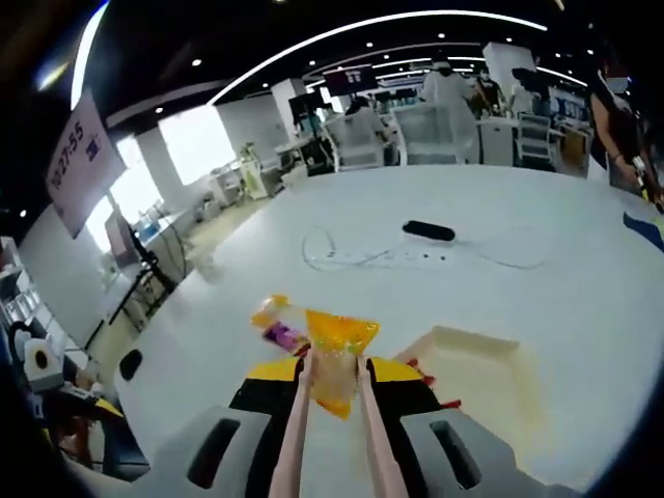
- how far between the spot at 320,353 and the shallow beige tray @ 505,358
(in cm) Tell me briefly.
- My estimate is 23.8 centimetres.
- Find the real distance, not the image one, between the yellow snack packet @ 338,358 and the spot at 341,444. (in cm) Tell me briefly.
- Roughly 17.4 centimetres.
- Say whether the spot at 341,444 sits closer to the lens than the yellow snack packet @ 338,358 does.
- no
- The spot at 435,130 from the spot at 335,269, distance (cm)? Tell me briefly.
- ~136.6 centimetres
